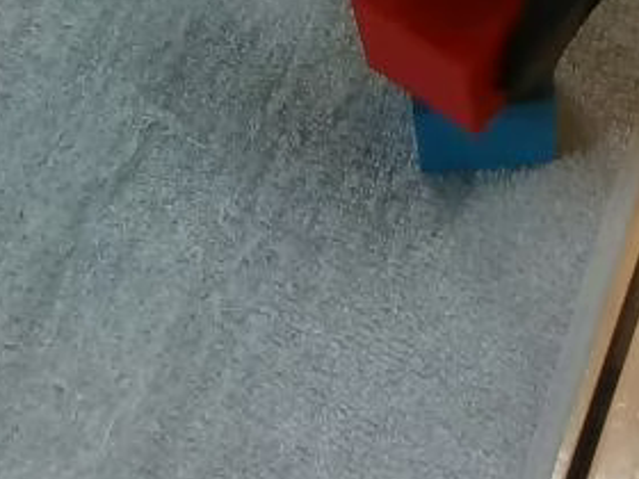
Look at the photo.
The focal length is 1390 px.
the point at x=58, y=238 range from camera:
42.8 centimetres
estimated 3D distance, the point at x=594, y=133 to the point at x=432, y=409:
9.8 centimetres
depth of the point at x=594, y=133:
41.9 centimetres
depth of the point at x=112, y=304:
41.7 centimetres
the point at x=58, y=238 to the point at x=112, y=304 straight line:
2.9 centimetres
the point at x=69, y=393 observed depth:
40.8 centimetres
